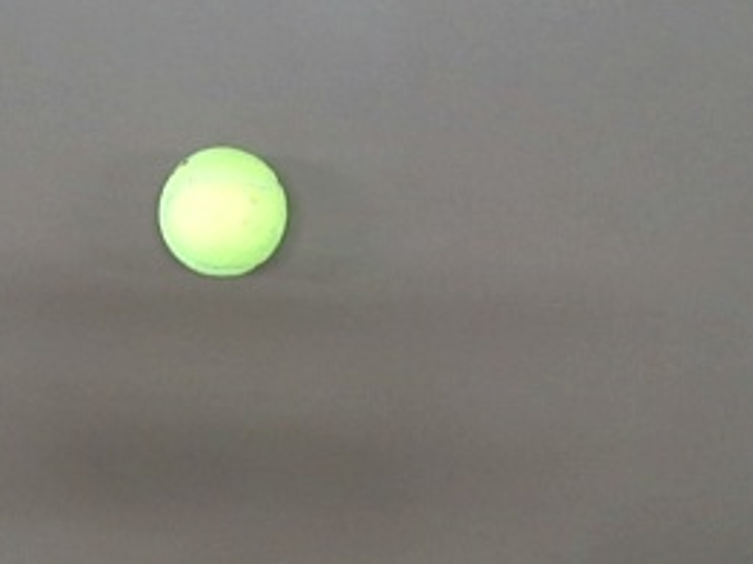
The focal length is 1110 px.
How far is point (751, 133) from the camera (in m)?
0.579
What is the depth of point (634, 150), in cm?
58.3
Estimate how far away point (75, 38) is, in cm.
57.5
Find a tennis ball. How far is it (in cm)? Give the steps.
Position in the image: (221, 198)
Edges: (178, 167), (268, 256)
Size in pixels = √((268 − 178)² + (256 − 167)²) = 127 px
True size ≈ 6.4 cm
Distance from the camera = focal length × true size ÷ size in pixels = 1110 × 6.4 ÷ 127 = 55.9 cm
